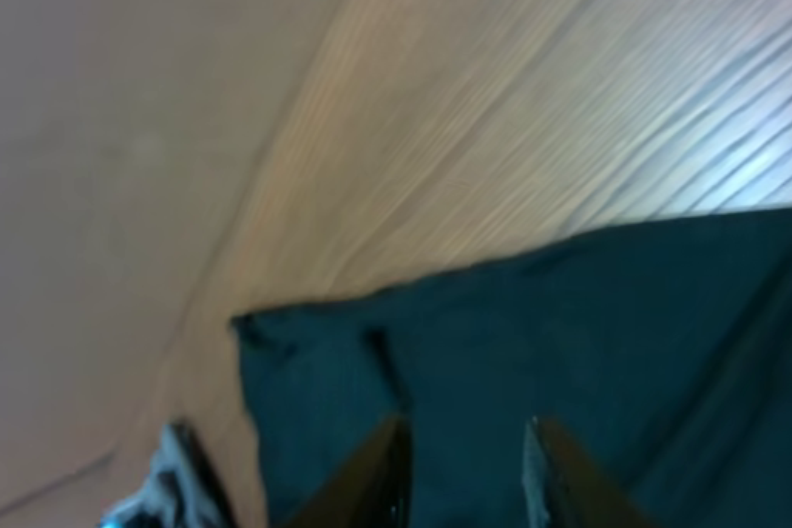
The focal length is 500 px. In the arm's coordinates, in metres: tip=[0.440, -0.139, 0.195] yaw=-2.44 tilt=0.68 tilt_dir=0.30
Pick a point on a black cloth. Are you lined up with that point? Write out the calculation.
Black cloth: at (737, 343)
Where the gripper would land if lowered straight down: (706, 268)
Gap right in the image ~ 0.017 m
Gap up in the image ~ -0.035 m
Image right, in the arm's axes = (cos(yaw), sin(yaw)) = (cos(-2.44), sin(-2.44)) = (-0.764, -0.645)
Image up, in the arm's axes = (-sin(yaw), cos(yaw)) = (0.645, -0.764)
Move = gap right * image right + gap up * image up = 0.017 * (-0.764, -0.645) + (-0.035) * (0.645, -0.764) = (-0.036, 0.016) m
Goal = tip + move = (0.440, -0.139) + (-0.036, 0.016) = (0.404, -0.123) m
Length of the move = sqrt((-0.036)**2 + 0.016**2) = 0.039 m
Lined up (within 0.02 m)? 0.039 >= 0.02, so no
